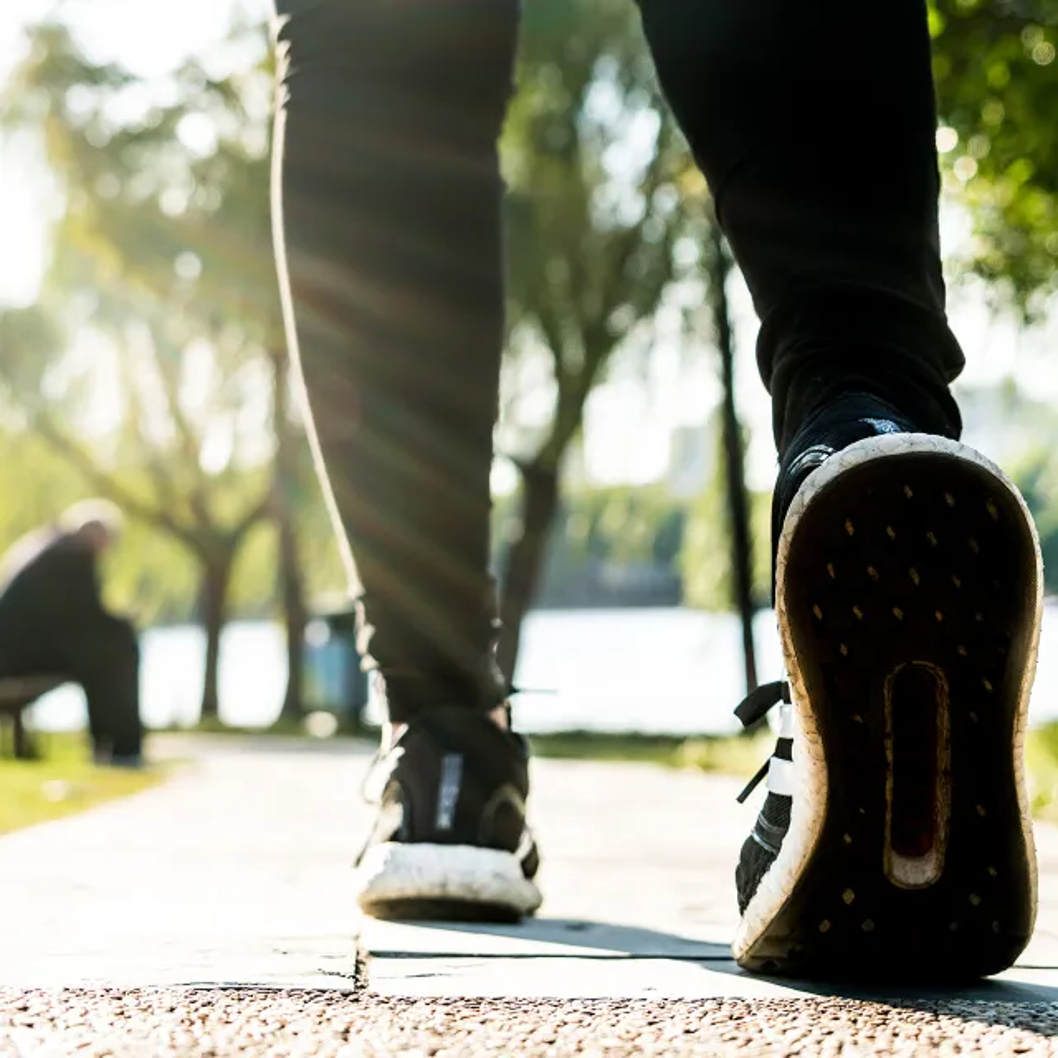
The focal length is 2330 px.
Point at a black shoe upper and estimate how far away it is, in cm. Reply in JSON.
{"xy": [453, 786], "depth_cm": 116.7}
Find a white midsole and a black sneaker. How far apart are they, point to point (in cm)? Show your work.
White midsole: pixel (802, 706), depth ≈ 94.3 cm
Black sneaker: pixel (893, 714), depth ≈ 93.9 cm
Offset across the image ≈ 3.6 cm
Depth offset = 94.3 − 93.9 = 0.4 cm
Total distance = √(offset across the image² + depth offset²) = √(3.6² + 0.4²) = 3.6 cm
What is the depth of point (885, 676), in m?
0.932
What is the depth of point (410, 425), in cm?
122.3
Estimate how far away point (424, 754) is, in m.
1.180
